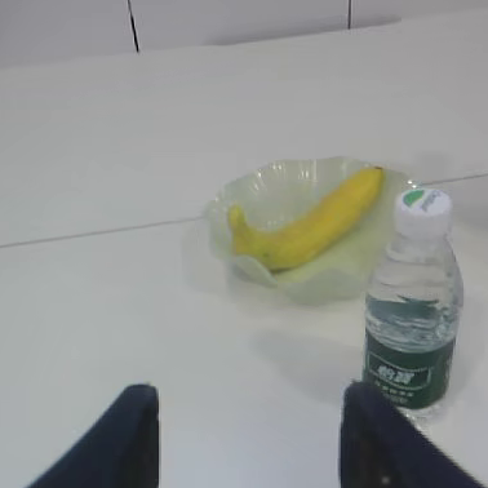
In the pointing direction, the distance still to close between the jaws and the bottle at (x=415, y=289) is 9.8 inches.
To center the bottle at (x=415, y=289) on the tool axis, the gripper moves 4.0 inches right and 3.0 inches down.
